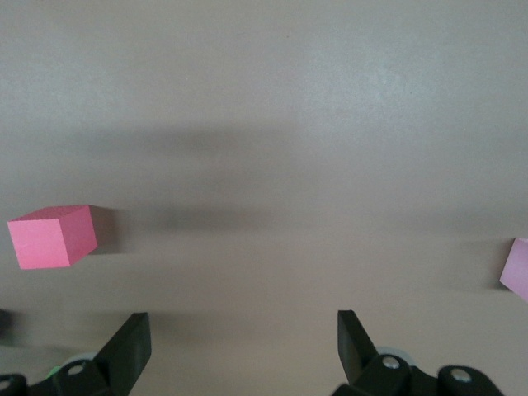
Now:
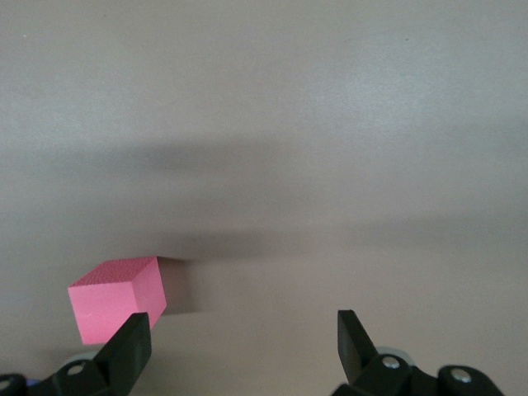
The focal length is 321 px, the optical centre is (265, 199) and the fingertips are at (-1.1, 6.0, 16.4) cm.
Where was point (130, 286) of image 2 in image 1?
[57, 223]
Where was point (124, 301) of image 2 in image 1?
[53, 235]
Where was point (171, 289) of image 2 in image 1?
[100, 233]
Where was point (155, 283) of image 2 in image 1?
[85, 226]
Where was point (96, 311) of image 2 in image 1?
[31, 242]
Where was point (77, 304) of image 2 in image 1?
[15, 236]
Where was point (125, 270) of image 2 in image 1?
[58, 212]
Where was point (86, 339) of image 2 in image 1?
[22, 264]
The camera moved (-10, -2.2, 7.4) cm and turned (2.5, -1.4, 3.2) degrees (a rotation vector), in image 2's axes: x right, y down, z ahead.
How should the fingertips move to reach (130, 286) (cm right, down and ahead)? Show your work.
In image 1: (57, 223)
Lens distortion: small
Without the rotation = (57, 223) rotated by (-2.5, 1.4, -3.2) degrees = (69, 248)
Parallax in x = 69 - 130 = -61 px
Pixels from centre = 69 - 265 = -196 px
Depth = (focal length * move right - pixels from centre * move ahead) / parallax = (321 * (-10) - (-196) * 7.4) / (-61) = (-3210 - (-1450.4)) / (-61) = -1759.6 / (-61) = 28.8 cm
Right of the camera ≈ -12.3 cm
Down from the camera ≈ 7.9 cm
Offset = (right, down, depth) - fingertips = (-12.3, 7.9, 28.8) - (-1.1, 6.0, 16.4) = (-11.2, 1.9, 12.4) cm
Is that point where the fingertips would close? no
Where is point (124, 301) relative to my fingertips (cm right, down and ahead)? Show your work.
In image 1: (53, 235)
Lens distortion: small
Without the rotation = (53, 235) rotated by (-2.5, 1.4, -3.2) degrees = (65, 260)
Parallax in x = 65 - 124 = -59 px
Pixels from centre = 65 - 265 = -200 px
Depth = (focal length * move right - pixels from centre * move ahead) / parallax = (321 * (-10) - (-200) * 7.4) / (-59) = (-3210 - (-1480)) / (-59) = -1730 / (-59) = 29.3 cm
Right of the camera ≈ -13.0 cm
Down from the camera ≈ 9.4 cm
Offset = (right, down, depth) - fingertips = (-13.0, 9.4, 29.3) - (-1.1, 6.0, 16.4) = (-11.9, 3.4, 12.9) cm
Is that point where the fingertips would close? no
